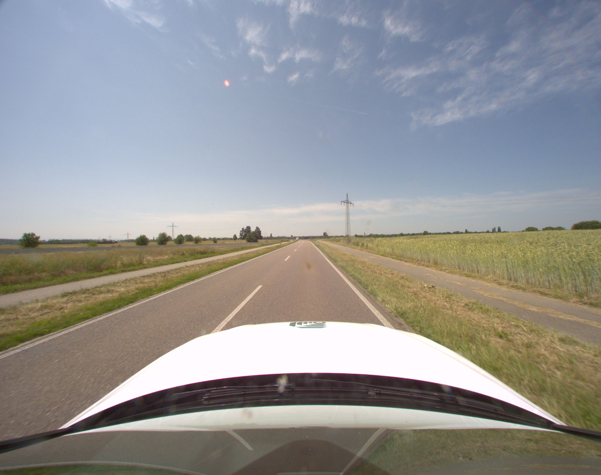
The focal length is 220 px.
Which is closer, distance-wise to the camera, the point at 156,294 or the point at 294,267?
the point at 156,294

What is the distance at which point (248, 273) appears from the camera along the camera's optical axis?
33.2 feet

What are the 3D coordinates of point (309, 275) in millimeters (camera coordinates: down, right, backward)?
(1596, 203, -9239)

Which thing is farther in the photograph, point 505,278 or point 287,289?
point 505,278

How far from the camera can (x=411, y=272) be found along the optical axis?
11440 millimetres

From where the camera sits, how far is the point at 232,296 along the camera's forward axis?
19.7 feet

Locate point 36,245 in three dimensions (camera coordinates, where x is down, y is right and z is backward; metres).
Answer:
(3.09, -91.15, -76.57)

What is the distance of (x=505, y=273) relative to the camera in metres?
9.37

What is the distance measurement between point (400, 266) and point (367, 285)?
8268 mm

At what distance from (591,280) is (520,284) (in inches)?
63.0

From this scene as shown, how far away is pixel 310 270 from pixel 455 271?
23.4 feet

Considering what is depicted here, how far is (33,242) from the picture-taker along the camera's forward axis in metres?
75.1

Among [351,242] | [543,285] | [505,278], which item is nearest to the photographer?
[543,285]

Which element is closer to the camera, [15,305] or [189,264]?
[15,305]

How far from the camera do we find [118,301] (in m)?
5.84

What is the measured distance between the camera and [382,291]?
5.72 m

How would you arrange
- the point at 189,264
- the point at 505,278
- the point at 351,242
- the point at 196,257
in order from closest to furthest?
1. the point at 505,278
2. the point at 189,264
3. the point at 196,257
4. the point at 351,242

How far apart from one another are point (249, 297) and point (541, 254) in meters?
10.5

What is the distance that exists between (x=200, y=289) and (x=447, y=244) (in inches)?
576

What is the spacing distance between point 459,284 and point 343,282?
4618 millimetres

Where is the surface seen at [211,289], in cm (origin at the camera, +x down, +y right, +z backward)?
(162, -287, -693)

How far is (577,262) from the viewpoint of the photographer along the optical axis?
23.8ft

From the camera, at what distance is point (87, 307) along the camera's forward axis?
5492mm
